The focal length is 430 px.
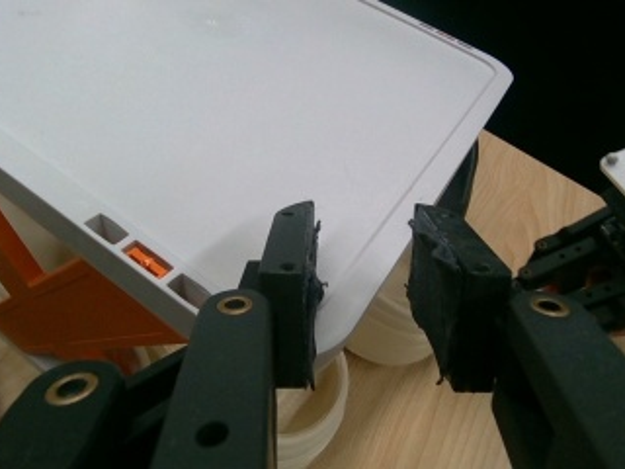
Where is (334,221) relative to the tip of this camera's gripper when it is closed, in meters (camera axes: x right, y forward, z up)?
(-0.006, 0.016, 0.006)

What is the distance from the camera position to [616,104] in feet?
2.285

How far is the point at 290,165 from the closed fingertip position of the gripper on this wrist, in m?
0.044

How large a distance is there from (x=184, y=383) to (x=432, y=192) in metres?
0.113

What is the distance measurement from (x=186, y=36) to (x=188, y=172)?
86mm

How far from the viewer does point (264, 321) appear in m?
0.068

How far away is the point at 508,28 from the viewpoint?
30.74 inches

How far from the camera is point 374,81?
19.4 centimetres

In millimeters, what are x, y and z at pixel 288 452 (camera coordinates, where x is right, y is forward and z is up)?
(-11, 187, -96)

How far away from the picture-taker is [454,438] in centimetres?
26.8

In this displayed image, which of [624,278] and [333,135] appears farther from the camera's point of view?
[624,278]

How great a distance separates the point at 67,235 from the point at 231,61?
0.104 meters

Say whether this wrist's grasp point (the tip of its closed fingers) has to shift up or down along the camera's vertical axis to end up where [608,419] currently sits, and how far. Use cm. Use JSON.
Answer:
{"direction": "down", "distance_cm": 1.9}

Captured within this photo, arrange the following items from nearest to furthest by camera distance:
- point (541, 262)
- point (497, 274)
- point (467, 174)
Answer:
point (497, 274) → point (541, 262) → point (467, 174)

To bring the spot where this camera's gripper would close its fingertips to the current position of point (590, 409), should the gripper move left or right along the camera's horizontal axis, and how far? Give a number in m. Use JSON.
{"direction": "right", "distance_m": 0.020}

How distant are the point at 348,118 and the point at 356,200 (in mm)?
48

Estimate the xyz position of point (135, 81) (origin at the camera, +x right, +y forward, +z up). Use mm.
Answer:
(-63, 152, 55)

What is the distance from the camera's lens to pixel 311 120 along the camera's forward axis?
162 mm

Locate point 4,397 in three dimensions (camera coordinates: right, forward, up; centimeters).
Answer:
(-16.2, 22.6, -8.6)

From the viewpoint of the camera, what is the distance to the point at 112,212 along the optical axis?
10.6cm

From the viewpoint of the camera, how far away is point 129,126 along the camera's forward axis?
13.5 centimetres

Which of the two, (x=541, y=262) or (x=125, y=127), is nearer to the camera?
(x=125, y=127)

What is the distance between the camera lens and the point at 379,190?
141 mm

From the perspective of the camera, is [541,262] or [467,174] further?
[467,174]

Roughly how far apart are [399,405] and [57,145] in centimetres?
24.2

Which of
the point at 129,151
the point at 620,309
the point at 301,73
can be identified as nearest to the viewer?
the point at 129,151

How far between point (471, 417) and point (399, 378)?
5.4cm
